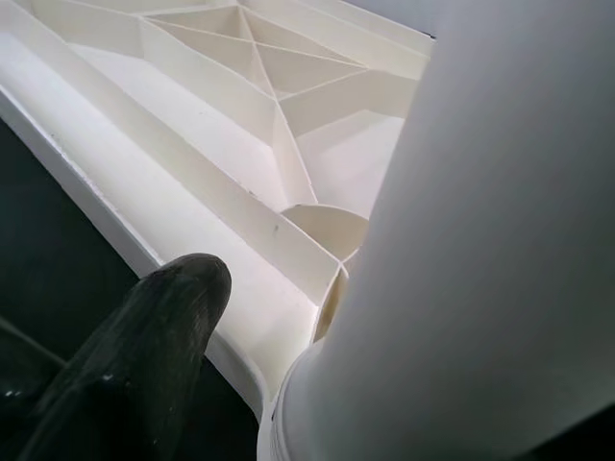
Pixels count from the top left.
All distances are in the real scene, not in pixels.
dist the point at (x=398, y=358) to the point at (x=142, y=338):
4.1 centimeters
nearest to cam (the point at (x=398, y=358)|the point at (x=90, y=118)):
the point at (x=398, y=358)
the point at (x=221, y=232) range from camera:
15.2 centimeters
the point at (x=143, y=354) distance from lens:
6.0 centimeters
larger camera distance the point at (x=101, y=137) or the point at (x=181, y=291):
the point at (x=101, y=137)
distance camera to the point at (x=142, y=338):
6.2 centimeters
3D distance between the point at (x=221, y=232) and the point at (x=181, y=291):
8.0 centimeters
